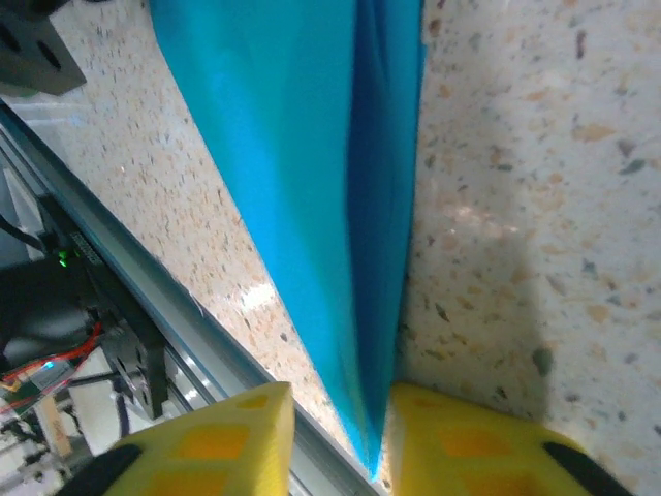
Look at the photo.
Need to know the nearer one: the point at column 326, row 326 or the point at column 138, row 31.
the point at column 326, row 326
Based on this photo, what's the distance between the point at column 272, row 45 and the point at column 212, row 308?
0.102 m
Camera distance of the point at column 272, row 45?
0.081 m
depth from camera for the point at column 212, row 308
0.154 m
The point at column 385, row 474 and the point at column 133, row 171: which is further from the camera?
the point at column 133, row 171
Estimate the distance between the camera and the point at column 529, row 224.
0.061 m
